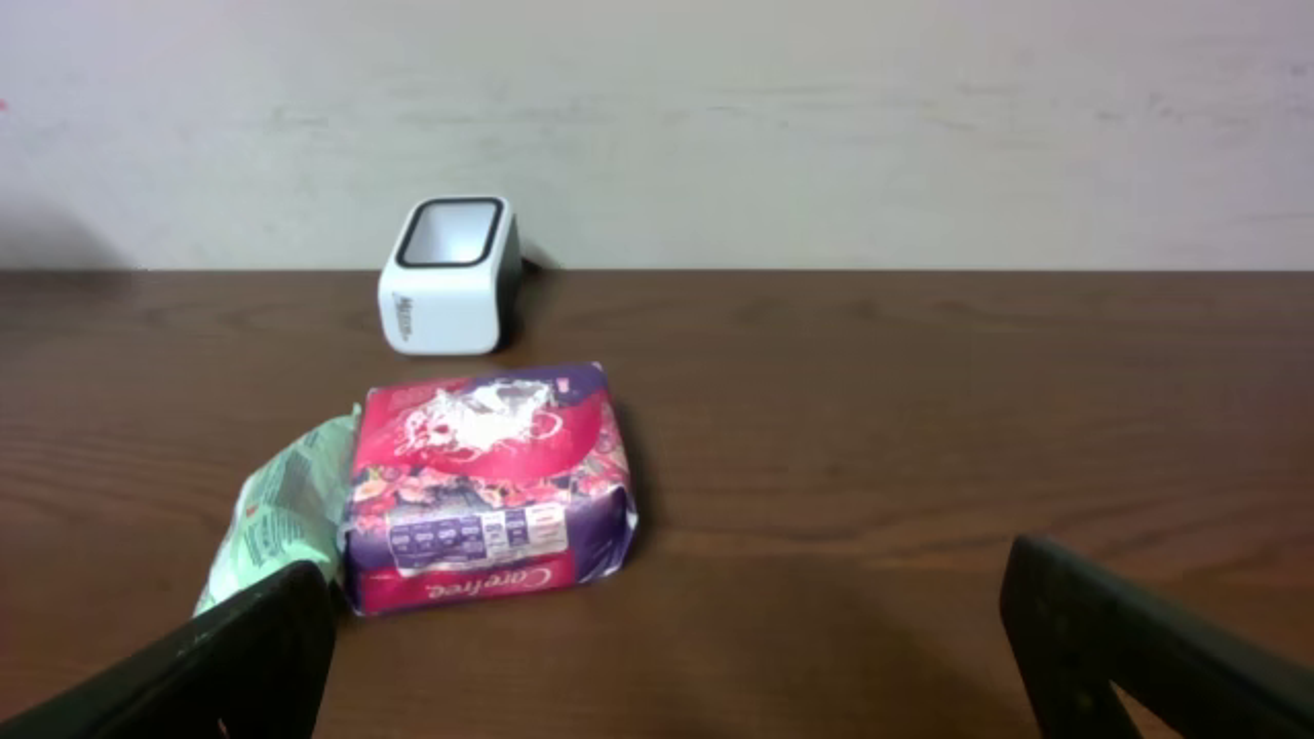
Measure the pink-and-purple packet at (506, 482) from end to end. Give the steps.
Actual span ≈ 12.0 cm
Endpoints: (347, 505), (625, 465)
Span in pixels = √((625 - 347)² + (505 - 465)²) = 281 px
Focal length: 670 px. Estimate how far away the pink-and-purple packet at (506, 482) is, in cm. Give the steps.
Distance from the camera = focal length × actual span / span in pixels = 670 × 12.0 / 281 = 28.6 cm
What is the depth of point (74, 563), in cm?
33.4
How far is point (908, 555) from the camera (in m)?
0.313
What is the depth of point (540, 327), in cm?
52.8
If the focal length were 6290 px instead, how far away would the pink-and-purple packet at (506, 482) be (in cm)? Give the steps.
Distance from the camera = focal length × actual span / span in pixels = 6290 × 12.0 / 281 = 268.6 cm
